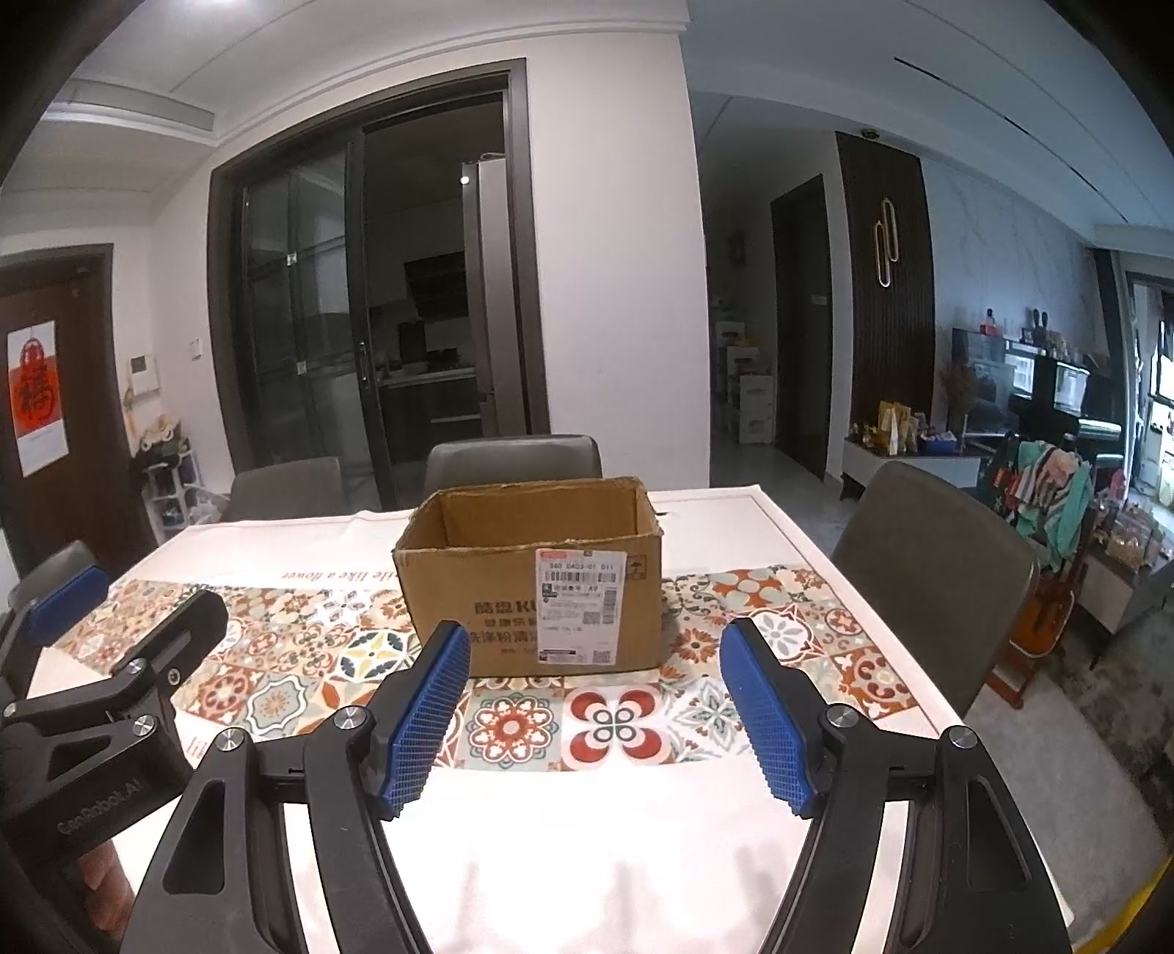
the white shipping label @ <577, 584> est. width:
71 millimeters
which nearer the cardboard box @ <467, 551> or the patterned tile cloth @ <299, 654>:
the cardboard box
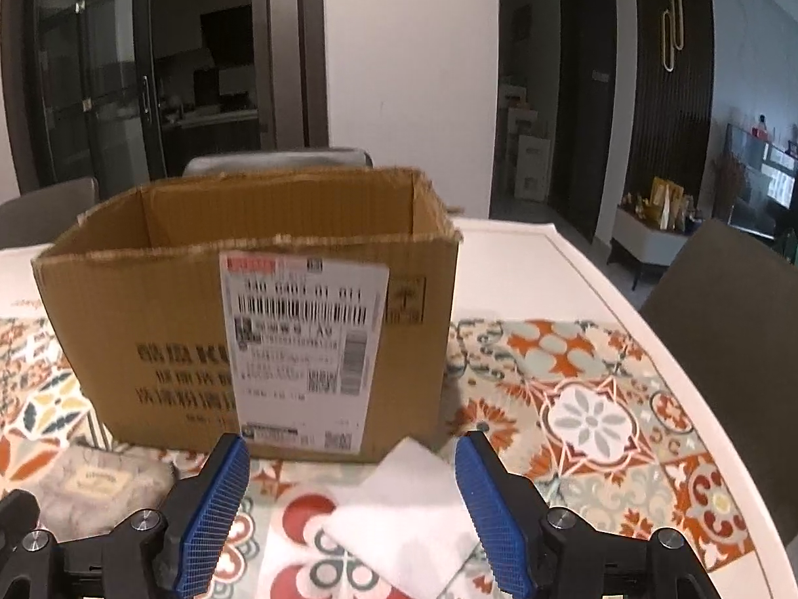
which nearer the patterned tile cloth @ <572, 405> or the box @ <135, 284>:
the box
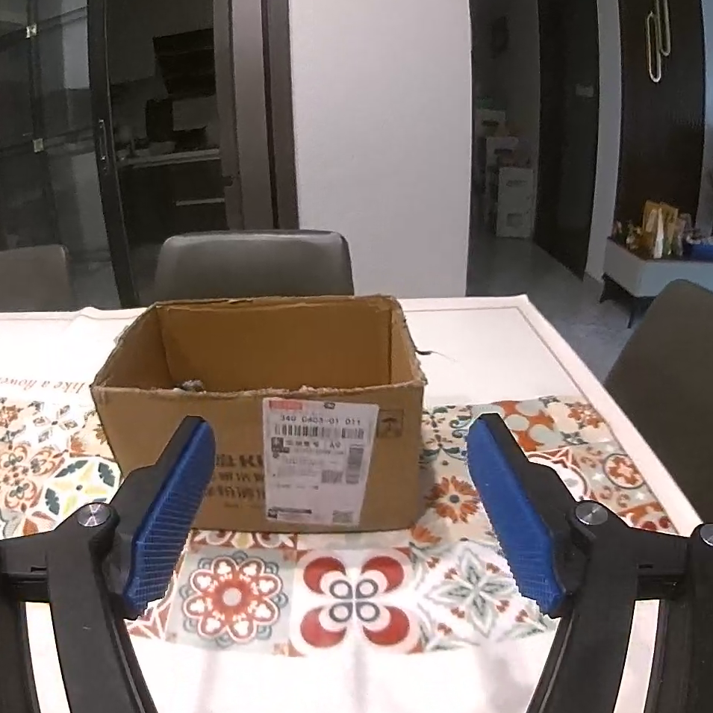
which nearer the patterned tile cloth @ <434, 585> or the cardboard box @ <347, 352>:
the patterned tile cloth
